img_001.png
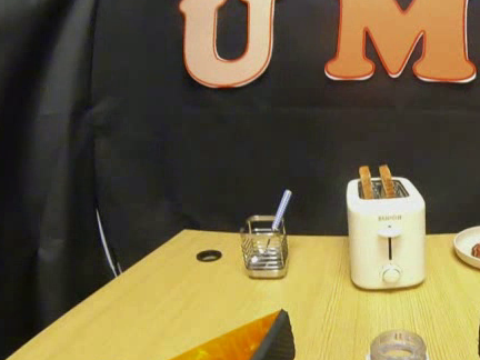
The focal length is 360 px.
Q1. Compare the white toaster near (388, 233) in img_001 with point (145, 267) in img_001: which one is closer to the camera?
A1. The white toaster near (388, 233) in img_001.

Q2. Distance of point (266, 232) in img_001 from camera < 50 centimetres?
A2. No.

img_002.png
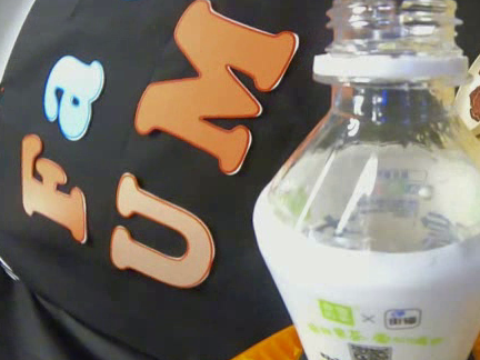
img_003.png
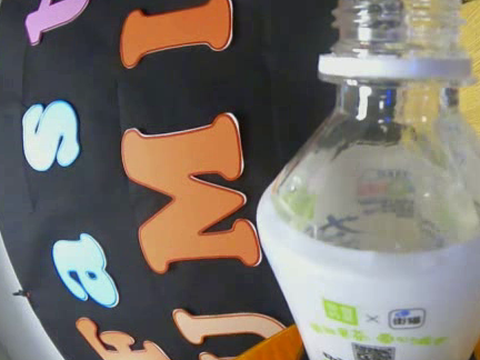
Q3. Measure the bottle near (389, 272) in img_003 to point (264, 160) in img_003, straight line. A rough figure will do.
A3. Roughly 69 centimetres.

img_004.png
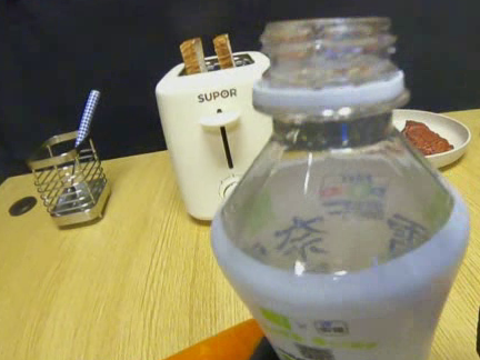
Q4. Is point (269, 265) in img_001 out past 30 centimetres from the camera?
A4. Yes.

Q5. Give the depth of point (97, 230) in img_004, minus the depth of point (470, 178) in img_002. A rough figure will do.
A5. 36 centimetres.

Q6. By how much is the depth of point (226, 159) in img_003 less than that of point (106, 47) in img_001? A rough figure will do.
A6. 19 centimetres.

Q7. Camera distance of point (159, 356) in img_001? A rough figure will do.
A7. Roughly 41 centimetres.

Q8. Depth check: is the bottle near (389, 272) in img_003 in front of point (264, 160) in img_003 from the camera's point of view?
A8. Yes.

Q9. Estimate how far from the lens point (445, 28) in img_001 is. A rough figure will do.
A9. Roughly 65 centimetres.

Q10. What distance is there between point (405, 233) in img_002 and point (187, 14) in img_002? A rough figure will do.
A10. Roughly 85 centimetres.

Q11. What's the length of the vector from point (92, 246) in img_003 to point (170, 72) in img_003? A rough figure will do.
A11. Roughly 53 centimetres.

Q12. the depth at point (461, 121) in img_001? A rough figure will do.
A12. Roughly 68 centimetres.

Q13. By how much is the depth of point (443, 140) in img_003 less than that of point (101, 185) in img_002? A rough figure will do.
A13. 85 centimetres.

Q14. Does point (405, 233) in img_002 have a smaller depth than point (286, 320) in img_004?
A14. Yes.

